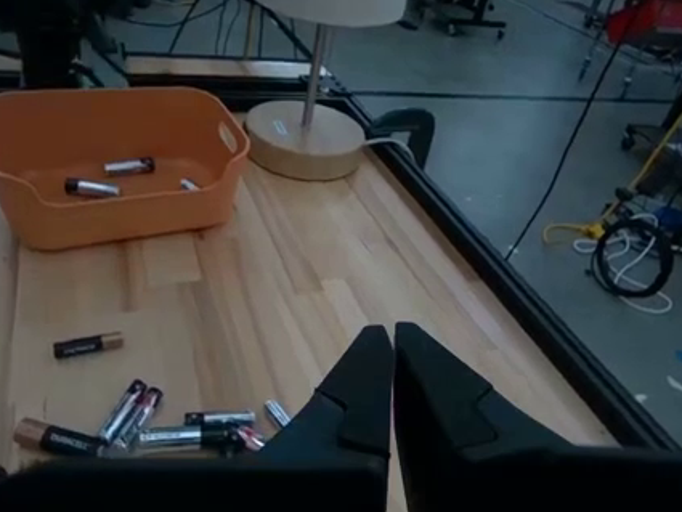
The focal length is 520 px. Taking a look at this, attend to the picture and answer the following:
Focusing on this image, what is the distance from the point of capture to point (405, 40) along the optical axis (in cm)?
405.4

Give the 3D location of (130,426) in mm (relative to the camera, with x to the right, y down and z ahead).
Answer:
(-126, 101, 306)

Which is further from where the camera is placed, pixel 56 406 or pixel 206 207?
pixel 206 207

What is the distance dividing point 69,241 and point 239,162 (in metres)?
0.15

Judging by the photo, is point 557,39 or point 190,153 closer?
point 190,153

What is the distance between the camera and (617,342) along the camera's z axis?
175.3 centimetres

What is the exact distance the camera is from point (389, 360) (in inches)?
3.37

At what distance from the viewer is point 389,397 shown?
2.91 inches

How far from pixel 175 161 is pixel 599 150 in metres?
3.05

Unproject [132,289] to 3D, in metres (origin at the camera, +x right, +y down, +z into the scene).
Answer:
(-0.162, 0.026, 0.398)

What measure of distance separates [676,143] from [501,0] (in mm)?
3232

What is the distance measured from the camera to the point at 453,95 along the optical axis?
3.30 meters

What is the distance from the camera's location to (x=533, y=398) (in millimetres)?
392

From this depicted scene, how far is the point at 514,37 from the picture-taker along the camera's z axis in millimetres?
4669

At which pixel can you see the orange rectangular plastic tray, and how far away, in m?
(114,161), 0.513 m

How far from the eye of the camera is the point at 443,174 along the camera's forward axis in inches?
97.59

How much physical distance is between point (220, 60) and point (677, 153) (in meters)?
2.73

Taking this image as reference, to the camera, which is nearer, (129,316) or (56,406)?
(56,406)
